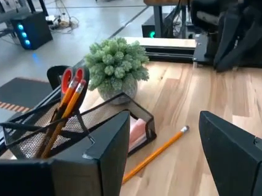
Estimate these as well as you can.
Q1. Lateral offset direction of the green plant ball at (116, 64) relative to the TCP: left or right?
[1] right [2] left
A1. 2

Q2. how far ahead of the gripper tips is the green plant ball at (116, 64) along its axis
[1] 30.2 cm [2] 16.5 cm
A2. 1

